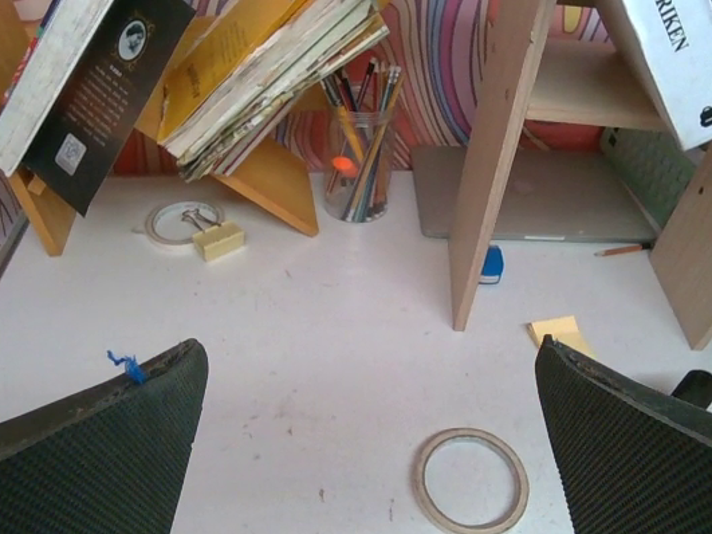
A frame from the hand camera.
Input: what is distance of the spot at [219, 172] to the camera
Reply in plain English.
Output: As far as I can tell, the spot at [219, 172] is 55.0 cm from the camera.
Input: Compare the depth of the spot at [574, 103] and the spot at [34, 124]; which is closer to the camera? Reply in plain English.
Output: Between the spot at [574, 103] and the spot at [34, 124], the one closer to the camera is the spot at [574, 103].
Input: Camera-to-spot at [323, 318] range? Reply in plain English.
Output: From the viewpoint of this photo, the spot at [323, 318] is 55.0 cm away.
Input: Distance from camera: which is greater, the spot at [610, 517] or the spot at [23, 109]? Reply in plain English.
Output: Of the spot at [610, 517] and the spot at [23, 109], the one farther from the camera is the spot at [23, 109].
